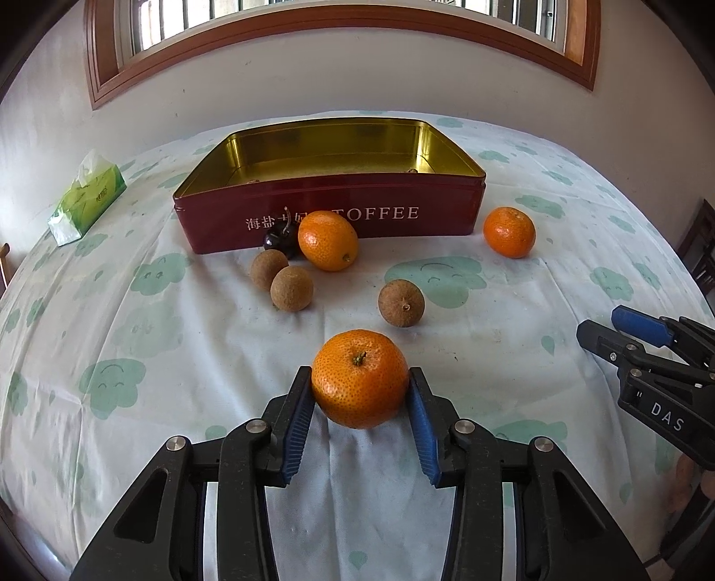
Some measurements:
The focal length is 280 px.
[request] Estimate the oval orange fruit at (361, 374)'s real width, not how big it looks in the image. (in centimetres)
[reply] My estimate is 3.8 centimeters.
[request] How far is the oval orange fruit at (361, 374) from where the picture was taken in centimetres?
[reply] Its depth is about 9.7 centimeters.
